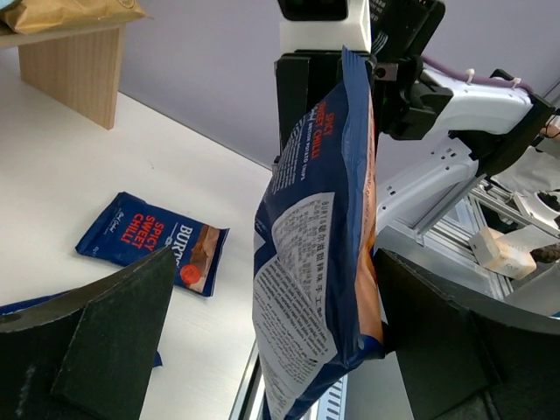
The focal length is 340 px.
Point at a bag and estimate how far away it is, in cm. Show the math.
Position in the image: (133, 227)
Opposite edges: (95, 220), (218, 262)
Size in the image = √((218 − 95)² + (262 − 220)²) = 130 px
Real size ≈ 18.8 cm
Distance from the camera = focal length × real size / size in the image = 340 × 18.8 / 130 = 49.2 cm
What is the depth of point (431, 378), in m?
0.096
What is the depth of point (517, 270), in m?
0.918
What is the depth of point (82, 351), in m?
0.078
